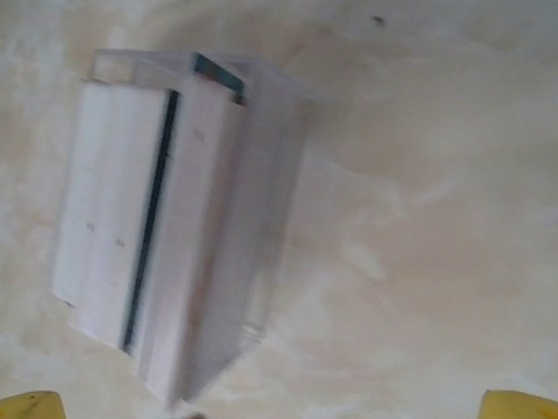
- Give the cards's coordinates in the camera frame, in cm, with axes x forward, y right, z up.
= (14.2, -2.3, -0.4)
